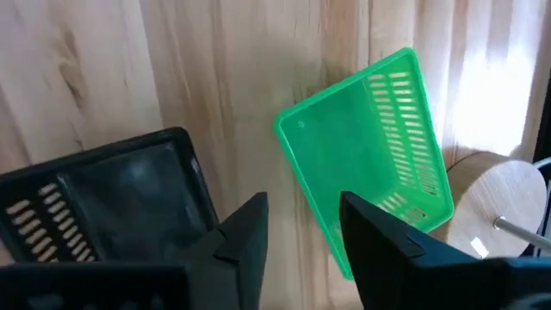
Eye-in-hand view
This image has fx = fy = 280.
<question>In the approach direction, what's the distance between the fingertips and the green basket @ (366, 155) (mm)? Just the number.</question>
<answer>161</answer>
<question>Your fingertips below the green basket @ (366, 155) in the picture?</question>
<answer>yes</answer>
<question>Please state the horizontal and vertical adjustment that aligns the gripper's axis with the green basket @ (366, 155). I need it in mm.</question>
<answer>right 73, then down 40</answer>
